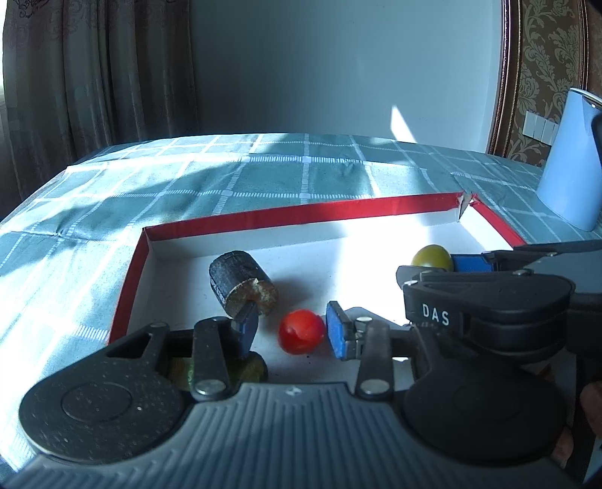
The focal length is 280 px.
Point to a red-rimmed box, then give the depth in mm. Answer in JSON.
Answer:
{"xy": [263, 216], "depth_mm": 227}

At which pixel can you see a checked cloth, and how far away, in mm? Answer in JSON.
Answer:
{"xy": [225, 176], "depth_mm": 364}

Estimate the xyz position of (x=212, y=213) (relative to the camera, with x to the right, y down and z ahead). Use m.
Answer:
(-0.086, -0.027, 0.289)

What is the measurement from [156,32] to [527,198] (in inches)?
50.27

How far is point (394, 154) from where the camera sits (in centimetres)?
45.9

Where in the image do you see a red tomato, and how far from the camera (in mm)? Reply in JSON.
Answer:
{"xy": [301, 331], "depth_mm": 139}

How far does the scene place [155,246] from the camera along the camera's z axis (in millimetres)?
213

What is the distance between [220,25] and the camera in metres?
0.896

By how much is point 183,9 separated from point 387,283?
1.333m

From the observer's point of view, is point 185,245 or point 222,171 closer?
point 185,245

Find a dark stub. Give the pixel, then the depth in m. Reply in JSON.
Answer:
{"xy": [240, 280], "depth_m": 0.160}

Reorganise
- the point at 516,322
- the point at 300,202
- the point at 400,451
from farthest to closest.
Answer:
the point at 300,202 → the point at 516,322 → the point at 400,451

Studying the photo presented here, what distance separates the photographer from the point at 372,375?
0.064 metres

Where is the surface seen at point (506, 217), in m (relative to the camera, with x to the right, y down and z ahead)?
(0.286, -0.028, 0.294)

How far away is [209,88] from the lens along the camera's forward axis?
107.6 centimetres

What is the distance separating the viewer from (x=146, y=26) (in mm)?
743

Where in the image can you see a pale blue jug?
(567, 165)

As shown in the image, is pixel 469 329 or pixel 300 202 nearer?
pixel 469 329

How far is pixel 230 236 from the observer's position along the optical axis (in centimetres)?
22.5

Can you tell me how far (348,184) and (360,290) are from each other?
7.38 inches

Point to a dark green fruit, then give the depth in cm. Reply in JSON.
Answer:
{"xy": [248, 370], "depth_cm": 11.7}

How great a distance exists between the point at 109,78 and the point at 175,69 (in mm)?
378

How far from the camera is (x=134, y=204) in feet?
1.007
